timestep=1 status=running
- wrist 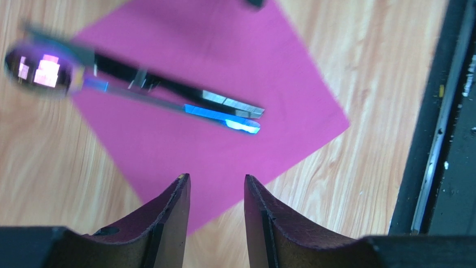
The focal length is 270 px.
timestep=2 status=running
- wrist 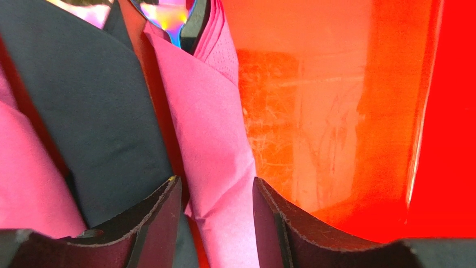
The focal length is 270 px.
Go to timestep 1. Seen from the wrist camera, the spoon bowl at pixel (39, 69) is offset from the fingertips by 137 millimetres to the left.
